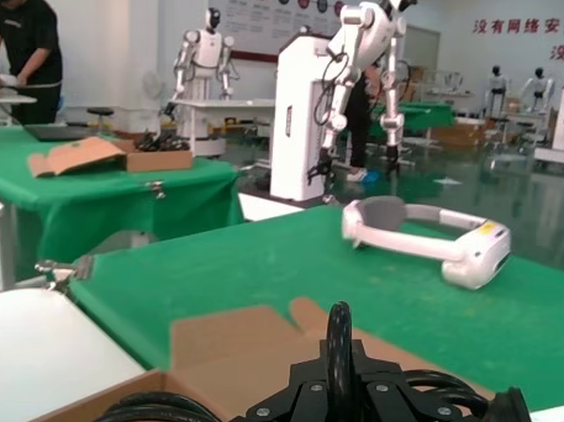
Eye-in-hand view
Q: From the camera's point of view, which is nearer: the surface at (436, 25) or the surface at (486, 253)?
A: the surface at (486, 253)
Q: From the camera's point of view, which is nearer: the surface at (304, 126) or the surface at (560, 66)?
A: the surface at (304, 126)
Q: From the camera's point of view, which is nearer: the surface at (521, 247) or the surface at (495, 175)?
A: the surface at (521, 247)
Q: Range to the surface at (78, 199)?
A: about 105 cm
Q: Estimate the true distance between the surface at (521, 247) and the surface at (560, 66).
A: about 499 cm
